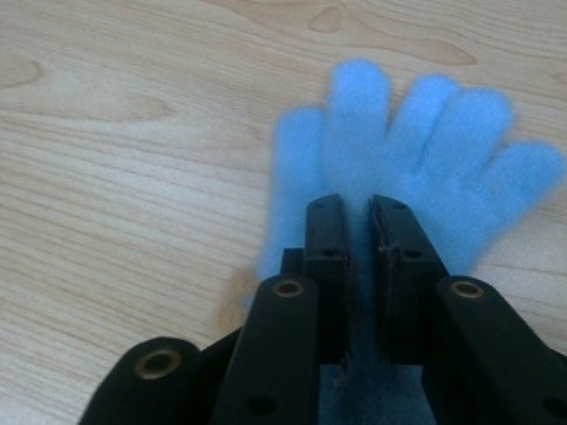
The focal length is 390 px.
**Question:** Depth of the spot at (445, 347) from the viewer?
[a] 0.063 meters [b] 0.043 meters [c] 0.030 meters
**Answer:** a

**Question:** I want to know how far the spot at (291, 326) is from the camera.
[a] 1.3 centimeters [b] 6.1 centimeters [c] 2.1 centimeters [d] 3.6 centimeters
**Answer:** b

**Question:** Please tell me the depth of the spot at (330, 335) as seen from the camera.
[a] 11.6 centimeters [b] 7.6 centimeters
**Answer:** b

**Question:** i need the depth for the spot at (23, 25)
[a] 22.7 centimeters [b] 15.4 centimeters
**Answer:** b

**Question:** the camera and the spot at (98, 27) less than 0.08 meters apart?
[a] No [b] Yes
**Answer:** a

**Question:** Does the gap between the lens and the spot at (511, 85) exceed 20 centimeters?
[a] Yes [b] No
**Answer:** b

